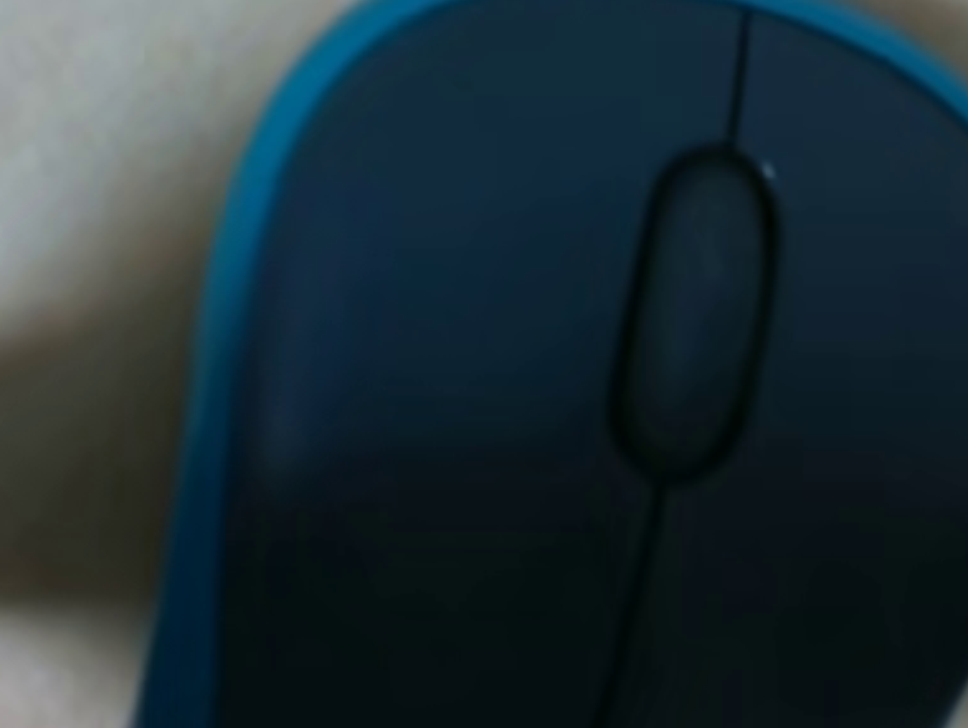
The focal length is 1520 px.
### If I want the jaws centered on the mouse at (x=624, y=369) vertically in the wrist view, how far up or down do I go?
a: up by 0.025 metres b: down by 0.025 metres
a

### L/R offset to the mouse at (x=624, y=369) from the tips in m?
Right by 0.010 metres

